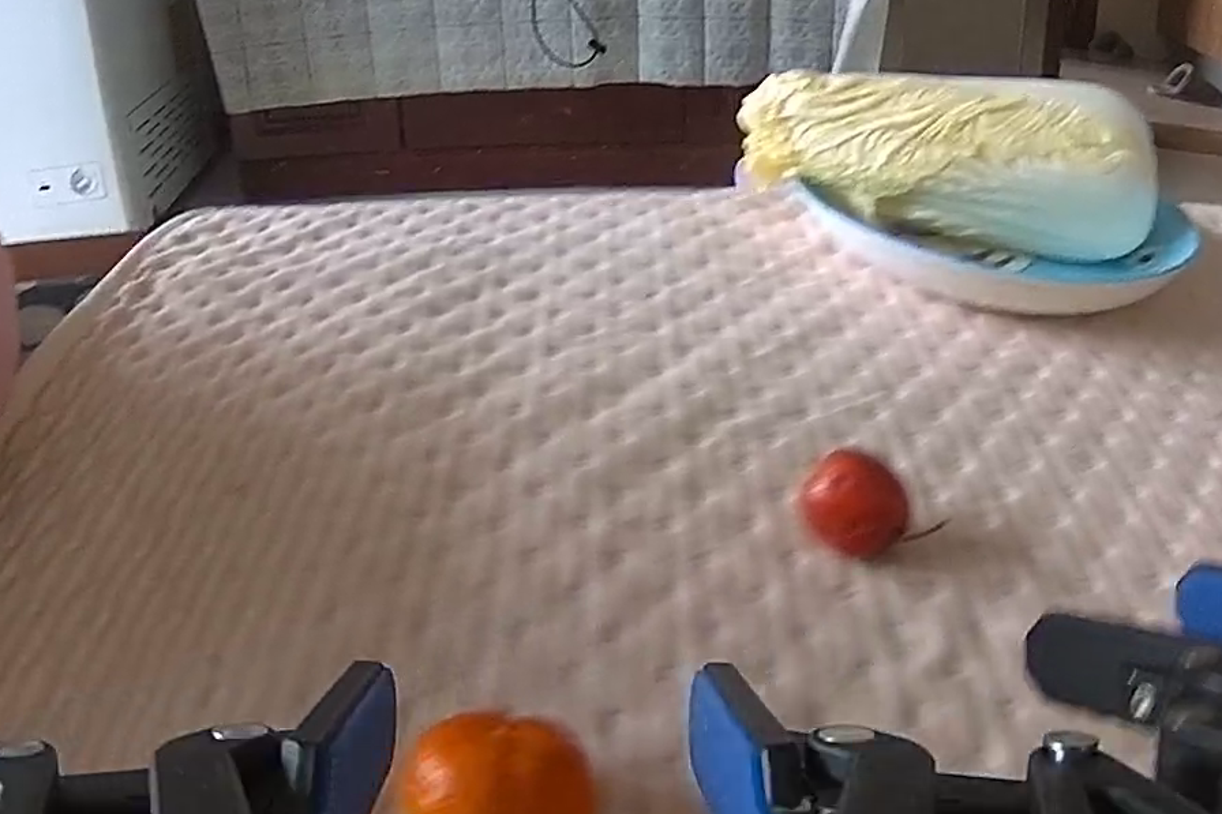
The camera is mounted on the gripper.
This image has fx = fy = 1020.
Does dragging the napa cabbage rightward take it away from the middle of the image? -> yes
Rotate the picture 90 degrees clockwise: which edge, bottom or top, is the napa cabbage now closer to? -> bottom
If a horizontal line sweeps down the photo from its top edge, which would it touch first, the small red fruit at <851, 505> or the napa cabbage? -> the napa cabbage
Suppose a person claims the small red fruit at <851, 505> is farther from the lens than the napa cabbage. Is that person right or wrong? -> wrong
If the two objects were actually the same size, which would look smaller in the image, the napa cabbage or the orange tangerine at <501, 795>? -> the napa cabbage
